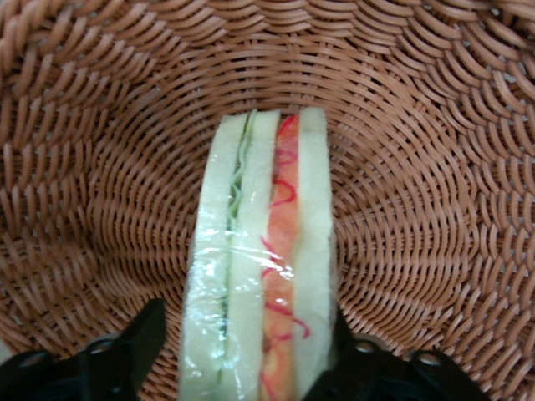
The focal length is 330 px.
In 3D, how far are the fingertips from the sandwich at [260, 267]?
6.5 centimetres
